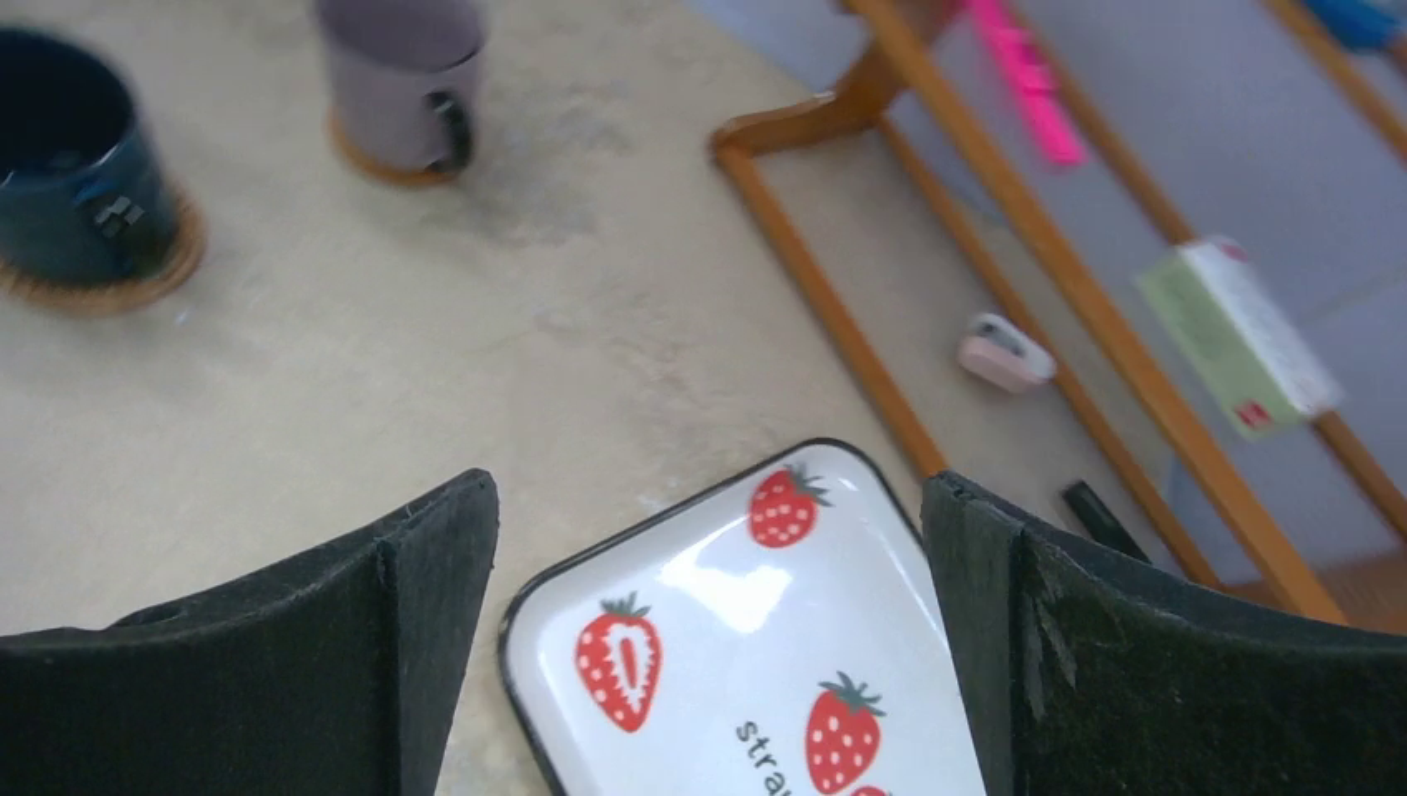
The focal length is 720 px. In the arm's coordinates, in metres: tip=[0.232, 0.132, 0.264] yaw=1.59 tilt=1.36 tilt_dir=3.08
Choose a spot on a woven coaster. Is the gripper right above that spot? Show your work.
Woven coaster: pixel (80, 299)
Where the gripper would land: (541, 645)
Offset right in the image ≈ -0.245 m
Offset up in the image ≈ 0.154 m
Image right, in the arm's axes = (cos(yaw), sin(yaw)) = (cos(1.59), sin(1.59)) = (-0.019, 1.000)
Image up, in the arm's axes = (-sin(yaw), cos(yaw)) = (-1.000, -0.019)
Move = offset right × image right + offset up × image up = -0.245 × (-0.019, 1.000) + 0.154 × (-1.000, -0.019) = (-0.149, -0.248) m
Goal = tip + move = (0.232, 0.132) + (-0.149, -0.248) = (0.083, -0.116) m
Distance to move = √((-0.149)² + (-0.248)²) = 0.289 m
Lined up (within 0.02 m)? 0.289 ≥ 0.02, so no
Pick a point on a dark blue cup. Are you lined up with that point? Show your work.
Dark blue cup: pixel (85, 198)
Where the gripper would land: (541, 645)
Offset right in the image ≈ -0.224 m
Offset up in the image ≈ 0.166 m
Image right, in the arm's axes = (cos(yaw), sin(yaw)) = (cos(1.59), sin(1.59)) = (-0.019, 1.000)
Image up, in the arm's axes = (-sin(yaw), cos(yaw)) = (-1.000, -0.019)
Move = offset right × image right + offset up × image up = -0.224 × (-0.019, 1.000) + 0.166 × (-1.000, -0.019) = (-0.162, -0.227) m
Goal = tip + move = (0.232, 0.132) + (-0.162, -0.227) = (0.070, -0.095) m
Distance to move = √((-0.162)² + (-0.227)²) = 0.279 m
Lined up (within 0.02 m)? 0.279 ≥ 0.02, so no
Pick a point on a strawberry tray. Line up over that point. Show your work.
Strawberry tray: pixel (725, 662)
Where the gripper would land: (541, 645)
Offset right in the image ≈ 0.102 m
Offset up in the image ≈ -0.005 m
Image right, in the arm's axes = (cos(yaw), sin(yaw)) = (cos(1.59), sin(1.59)) = (-0.019, 1.000)
Image up, in the arm's axes = (-sin(yaw), cos(yaw)) = (-1.000, -0.019)
Move = offset right × image right + offset up × image up = 0.102 × (-0.019, 1.000) + (-0.005) × (-1.000, -0.019) = (0.003, 0.102) m
Goal = tip + move = (0.232, 0.132) + (0.003, 0.102) = (0.235, 0.234) m
Distance to move = √(0.003² + 0.102²) = 0.102 m
Already lined up (within 0.02 m)? 0.102 ≥ 0.02, so no
